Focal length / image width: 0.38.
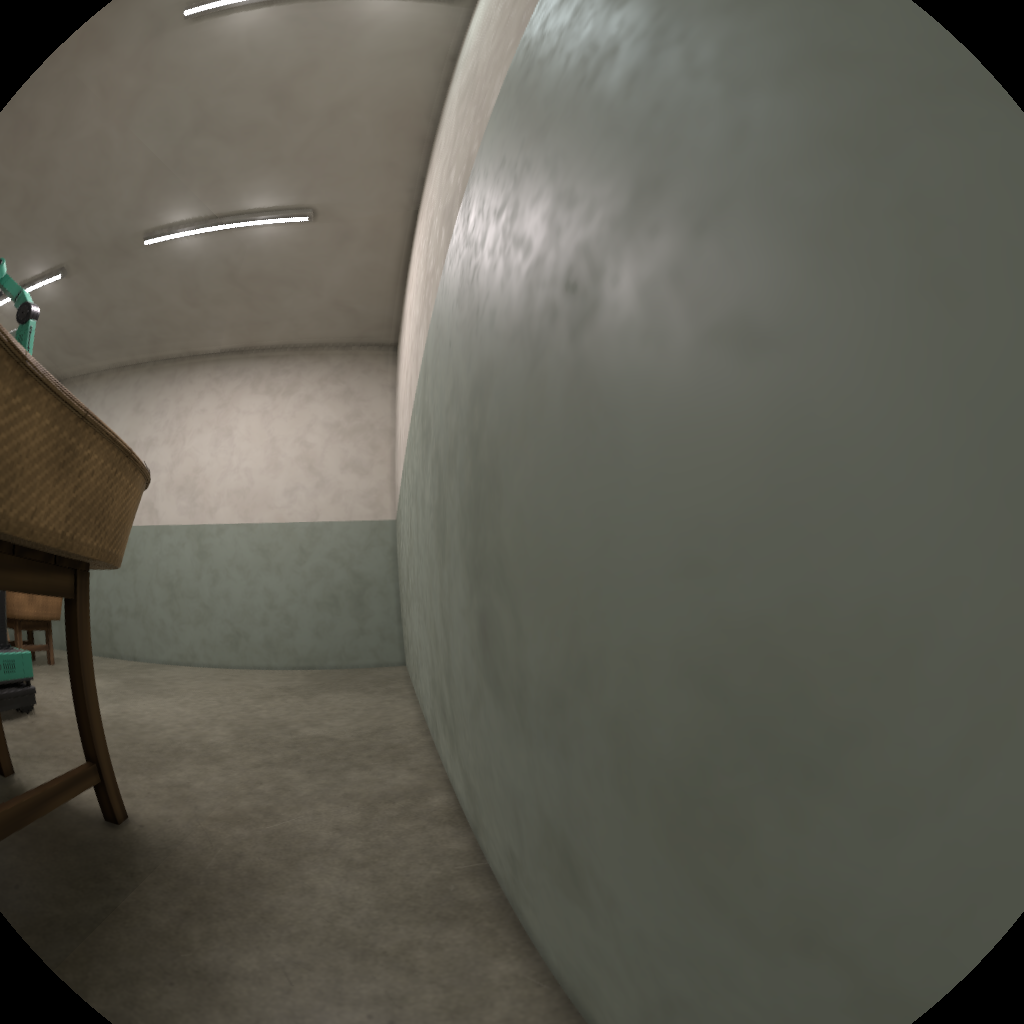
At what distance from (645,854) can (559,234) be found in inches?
13.93

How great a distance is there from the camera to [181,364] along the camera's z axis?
8.259 ft

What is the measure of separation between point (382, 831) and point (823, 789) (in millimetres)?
807

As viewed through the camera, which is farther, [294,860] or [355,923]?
[294,860]

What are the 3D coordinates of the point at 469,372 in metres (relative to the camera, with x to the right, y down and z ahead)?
(-0.050, -0.166, 0.443)

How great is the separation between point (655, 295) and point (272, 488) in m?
3.138

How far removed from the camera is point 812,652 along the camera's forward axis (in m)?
0.078

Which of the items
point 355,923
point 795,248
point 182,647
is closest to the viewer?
point 795,248

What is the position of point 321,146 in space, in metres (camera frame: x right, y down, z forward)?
(-1.006, -1.931, 1.241)

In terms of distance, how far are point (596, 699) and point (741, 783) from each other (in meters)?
0.099

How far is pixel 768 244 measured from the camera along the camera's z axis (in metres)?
0.079

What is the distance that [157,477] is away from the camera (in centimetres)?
228.9

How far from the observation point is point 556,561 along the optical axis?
0.232 metres

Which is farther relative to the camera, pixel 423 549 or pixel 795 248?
pixel 423 549

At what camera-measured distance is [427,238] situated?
109.1cm

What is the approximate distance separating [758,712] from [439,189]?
1325 mm

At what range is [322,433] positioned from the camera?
2.849 metres

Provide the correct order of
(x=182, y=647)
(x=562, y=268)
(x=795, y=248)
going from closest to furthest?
1. (x=795, y=248)
2. (x=562, y=268)
3. (x=182, y=647)

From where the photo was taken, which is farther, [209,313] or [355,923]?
[209,313]

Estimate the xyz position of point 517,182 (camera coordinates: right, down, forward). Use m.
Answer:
(0.005, -0.304, 0.271)

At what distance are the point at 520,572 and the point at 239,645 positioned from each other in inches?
117.31

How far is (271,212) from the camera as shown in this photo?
1550 millimetres

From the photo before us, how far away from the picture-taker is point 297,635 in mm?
2453
